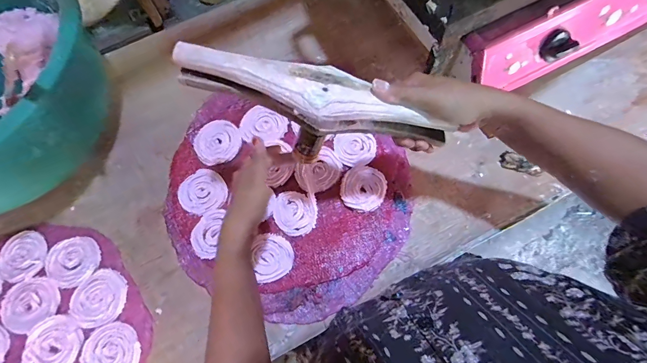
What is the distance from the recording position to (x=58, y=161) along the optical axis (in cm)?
49.7

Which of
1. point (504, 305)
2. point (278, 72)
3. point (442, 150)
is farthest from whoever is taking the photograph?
point (442, 150)

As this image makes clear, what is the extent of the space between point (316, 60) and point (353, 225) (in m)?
0.325

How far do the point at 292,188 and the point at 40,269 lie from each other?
39.7 cm

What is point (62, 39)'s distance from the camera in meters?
0.428

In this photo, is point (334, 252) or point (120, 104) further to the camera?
point (120, 104)

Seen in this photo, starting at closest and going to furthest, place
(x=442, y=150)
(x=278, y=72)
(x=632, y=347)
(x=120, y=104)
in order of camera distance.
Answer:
1. (x=632, y=347)
2. (x=278, y=72)
3. (x=442, y=150)
4. (x=120, y=104)

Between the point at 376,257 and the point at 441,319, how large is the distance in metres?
0.204

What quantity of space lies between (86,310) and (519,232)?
4.900 ft

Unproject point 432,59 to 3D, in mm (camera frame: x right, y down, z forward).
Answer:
(165, -184, 501)

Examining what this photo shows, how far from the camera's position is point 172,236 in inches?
20.43

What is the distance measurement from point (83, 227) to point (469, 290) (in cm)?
56.3

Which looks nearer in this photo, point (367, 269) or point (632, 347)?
point (632, 347)

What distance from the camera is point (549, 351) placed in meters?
0.235

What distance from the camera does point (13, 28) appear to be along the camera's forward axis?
55.3 cm

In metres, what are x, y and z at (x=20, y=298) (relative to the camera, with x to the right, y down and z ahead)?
(-0.447, 0.173, 0.488)

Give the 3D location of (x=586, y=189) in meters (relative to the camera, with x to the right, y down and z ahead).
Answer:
(0.280, 0.008, 0.353)

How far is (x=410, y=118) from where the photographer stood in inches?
13.52

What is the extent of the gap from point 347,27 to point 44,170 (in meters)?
0.590

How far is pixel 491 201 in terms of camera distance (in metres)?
0.527

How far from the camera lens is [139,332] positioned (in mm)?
474

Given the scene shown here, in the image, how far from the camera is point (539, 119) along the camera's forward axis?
0.333 m

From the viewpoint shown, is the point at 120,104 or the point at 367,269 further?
the point at 120,104
